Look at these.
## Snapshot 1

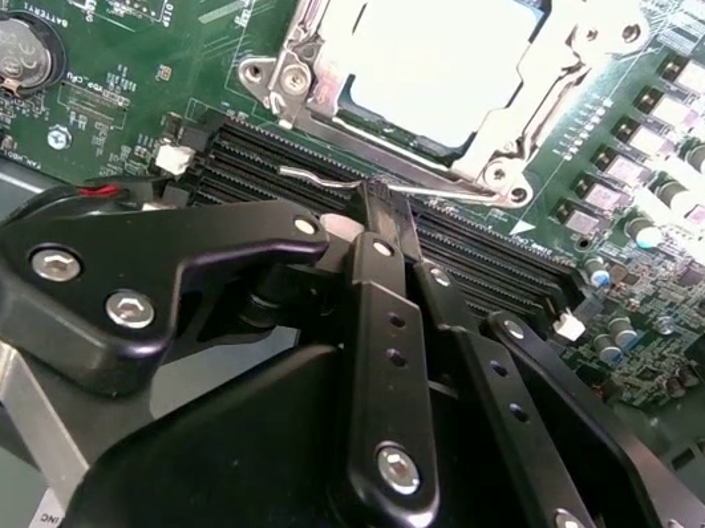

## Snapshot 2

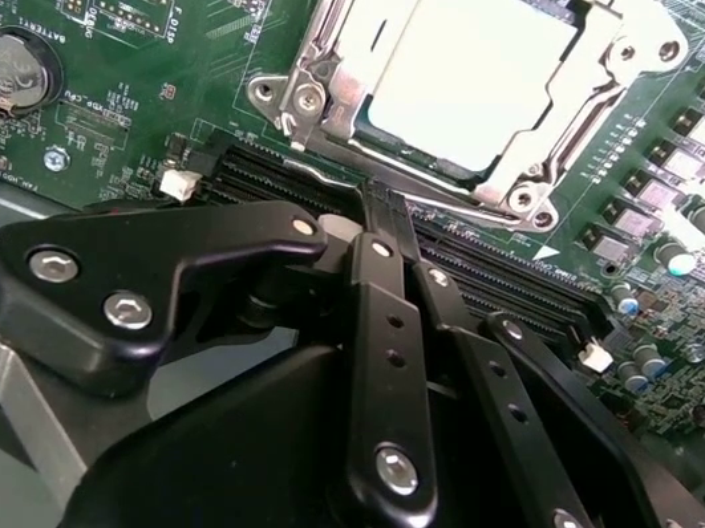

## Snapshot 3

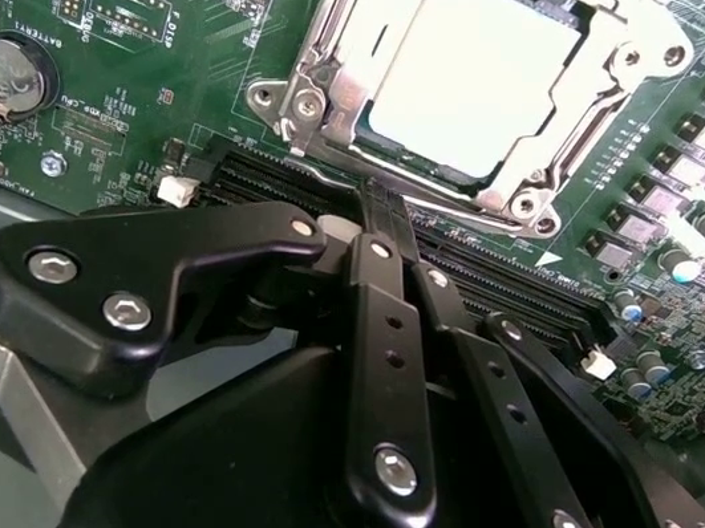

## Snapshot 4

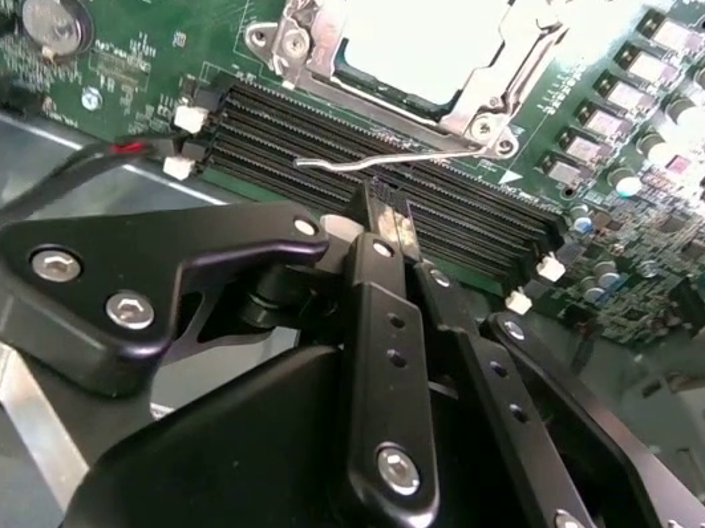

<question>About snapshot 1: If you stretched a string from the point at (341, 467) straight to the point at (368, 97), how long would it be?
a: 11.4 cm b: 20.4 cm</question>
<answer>a</answer>
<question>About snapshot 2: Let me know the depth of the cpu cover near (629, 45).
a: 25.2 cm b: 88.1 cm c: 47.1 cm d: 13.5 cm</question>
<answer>d</answer>
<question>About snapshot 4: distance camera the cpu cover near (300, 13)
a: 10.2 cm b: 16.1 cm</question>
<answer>b</answer>
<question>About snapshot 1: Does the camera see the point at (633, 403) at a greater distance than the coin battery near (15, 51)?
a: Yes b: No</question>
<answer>a</answer>
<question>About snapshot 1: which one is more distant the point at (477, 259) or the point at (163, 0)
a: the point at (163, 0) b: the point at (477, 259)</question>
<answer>b</answer>
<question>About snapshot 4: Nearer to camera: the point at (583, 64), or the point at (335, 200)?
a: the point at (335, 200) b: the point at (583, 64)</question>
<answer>b</answer>
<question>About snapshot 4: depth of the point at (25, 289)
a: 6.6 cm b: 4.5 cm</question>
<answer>a</answer>
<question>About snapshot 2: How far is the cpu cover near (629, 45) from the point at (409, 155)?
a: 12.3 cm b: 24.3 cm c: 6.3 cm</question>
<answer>c</answer>
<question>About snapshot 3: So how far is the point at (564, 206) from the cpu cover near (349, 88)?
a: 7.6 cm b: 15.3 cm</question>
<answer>a</answer>
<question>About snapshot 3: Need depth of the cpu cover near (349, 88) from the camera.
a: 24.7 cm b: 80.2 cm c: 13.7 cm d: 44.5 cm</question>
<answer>c</answer>
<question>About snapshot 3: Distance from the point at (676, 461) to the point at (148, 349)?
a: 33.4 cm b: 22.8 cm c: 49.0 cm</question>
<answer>b</answer>
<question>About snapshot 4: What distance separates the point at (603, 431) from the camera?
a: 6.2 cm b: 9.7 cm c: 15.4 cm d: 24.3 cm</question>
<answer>b</answer>
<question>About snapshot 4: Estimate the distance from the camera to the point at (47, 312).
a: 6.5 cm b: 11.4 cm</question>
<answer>a</answer>
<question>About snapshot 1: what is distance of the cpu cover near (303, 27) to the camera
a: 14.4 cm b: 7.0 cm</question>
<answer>a</answer>
